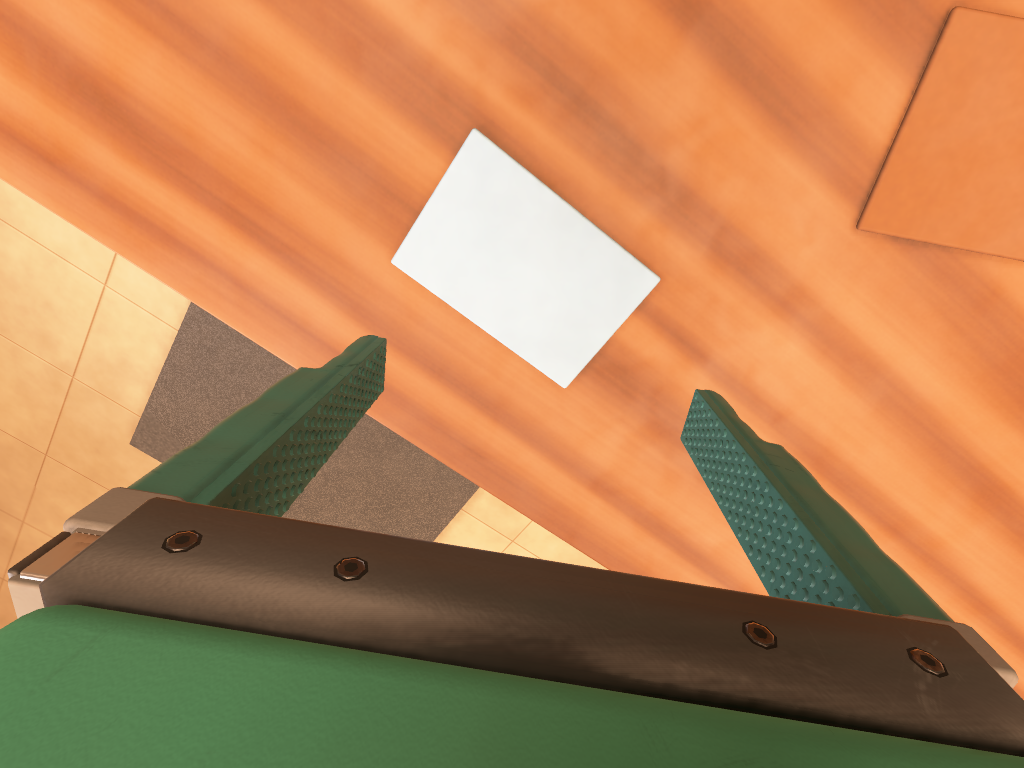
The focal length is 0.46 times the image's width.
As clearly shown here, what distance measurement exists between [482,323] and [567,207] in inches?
2.96

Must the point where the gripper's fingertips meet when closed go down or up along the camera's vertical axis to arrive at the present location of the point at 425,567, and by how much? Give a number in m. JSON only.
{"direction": "down", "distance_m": 0.025}

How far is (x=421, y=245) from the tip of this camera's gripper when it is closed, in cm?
10.7

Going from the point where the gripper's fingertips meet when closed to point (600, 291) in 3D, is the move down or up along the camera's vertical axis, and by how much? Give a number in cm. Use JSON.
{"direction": "up", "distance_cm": 5.1}

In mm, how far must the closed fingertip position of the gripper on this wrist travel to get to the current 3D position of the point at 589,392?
86

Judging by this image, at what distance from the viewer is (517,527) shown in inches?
53.20

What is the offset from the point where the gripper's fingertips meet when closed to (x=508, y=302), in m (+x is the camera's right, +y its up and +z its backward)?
(-0.012, 0.046, -0.059)

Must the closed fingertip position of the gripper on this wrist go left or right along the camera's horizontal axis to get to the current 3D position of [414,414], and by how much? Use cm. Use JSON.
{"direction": "left", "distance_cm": 7.0}

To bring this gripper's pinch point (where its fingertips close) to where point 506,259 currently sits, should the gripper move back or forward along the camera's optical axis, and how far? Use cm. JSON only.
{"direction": "forward", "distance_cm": 5.0}

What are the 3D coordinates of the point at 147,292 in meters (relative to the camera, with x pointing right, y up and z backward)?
(-0.866, 0.217, -1.170)

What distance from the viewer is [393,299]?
10.81 inches

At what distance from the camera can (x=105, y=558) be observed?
2.55 inches

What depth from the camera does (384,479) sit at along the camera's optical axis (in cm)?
129.7

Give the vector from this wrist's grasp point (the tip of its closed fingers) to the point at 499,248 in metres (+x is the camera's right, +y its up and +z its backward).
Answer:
(-0.017, 0.073, -0.048)

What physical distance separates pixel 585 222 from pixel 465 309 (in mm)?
78

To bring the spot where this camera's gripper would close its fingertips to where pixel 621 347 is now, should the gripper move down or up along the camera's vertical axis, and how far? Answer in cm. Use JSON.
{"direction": "up", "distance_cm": 2.3}

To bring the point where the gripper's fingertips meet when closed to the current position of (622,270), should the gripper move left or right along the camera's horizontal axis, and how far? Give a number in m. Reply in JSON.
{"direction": "right", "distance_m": 0.047}

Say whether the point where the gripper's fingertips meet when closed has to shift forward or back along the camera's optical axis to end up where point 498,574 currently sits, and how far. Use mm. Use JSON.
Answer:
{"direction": "back", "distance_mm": 135}

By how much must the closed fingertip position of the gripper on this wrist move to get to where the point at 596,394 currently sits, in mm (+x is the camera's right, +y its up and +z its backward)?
(39, -4, -79)

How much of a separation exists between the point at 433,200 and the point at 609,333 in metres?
0.12
